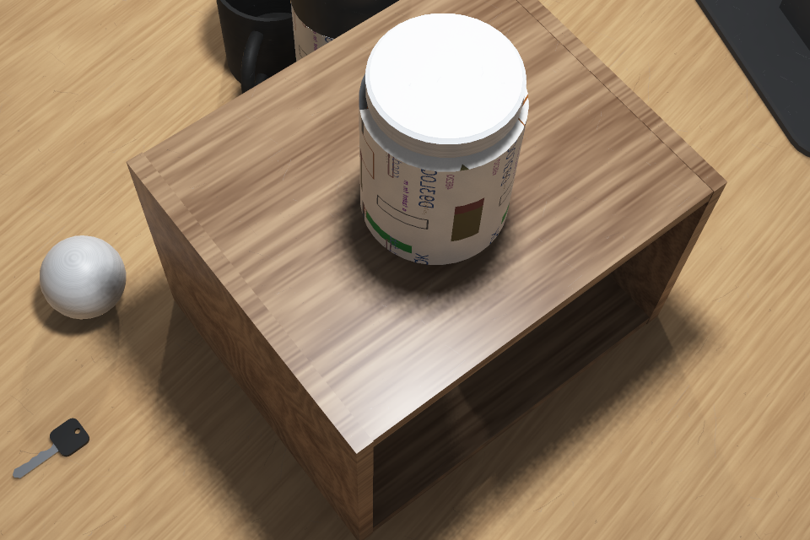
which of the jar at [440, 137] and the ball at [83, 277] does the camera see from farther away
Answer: the ball
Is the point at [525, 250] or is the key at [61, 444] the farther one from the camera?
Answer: the key at [61, 444]
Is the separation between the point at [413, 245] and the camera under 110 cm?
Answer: yes
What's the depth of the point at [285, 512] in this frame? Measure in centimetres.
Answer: 75.0 cm
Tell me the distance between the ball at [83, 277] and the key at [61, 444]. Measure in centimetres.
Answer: 11.0 cm
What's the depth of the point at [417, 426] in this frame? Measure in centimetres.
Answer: 76.7 cm
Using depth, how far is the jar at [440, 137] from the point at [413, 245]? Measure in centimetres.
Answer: 9.6 cm
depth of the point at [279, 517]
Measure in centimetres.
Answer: 74.8 cm
